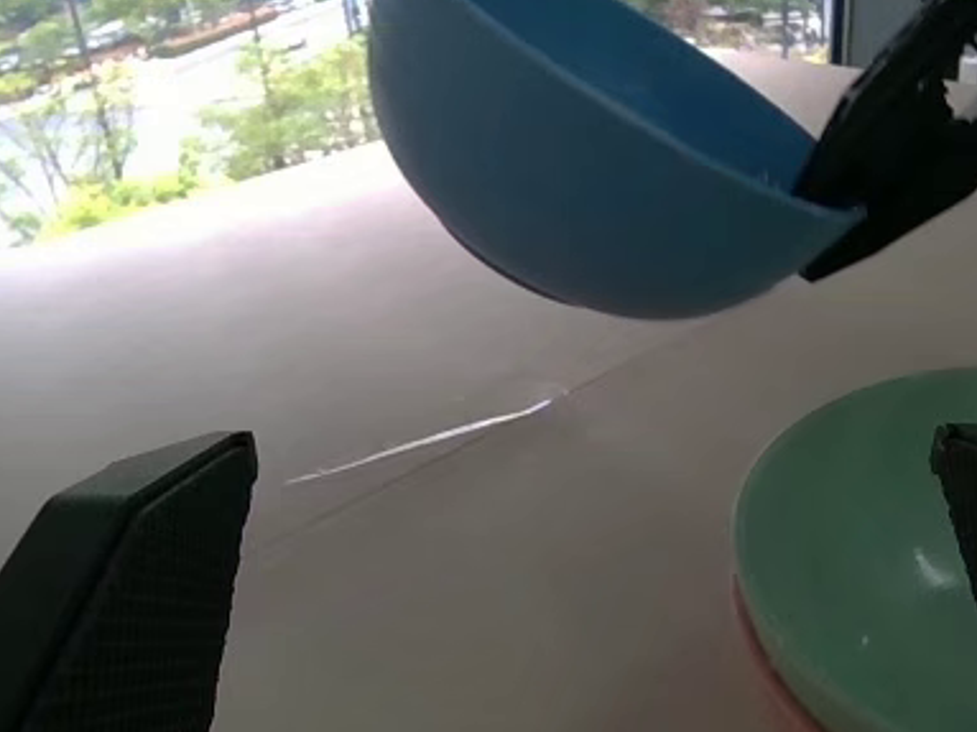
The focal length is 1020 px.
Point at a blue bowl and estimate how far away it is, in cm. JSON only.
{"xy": [575, 141], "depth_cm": 21.6}
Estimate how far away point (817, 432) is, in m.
0.243
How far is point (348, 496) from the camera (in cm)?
35.5
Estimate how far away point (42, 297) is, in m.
0.564
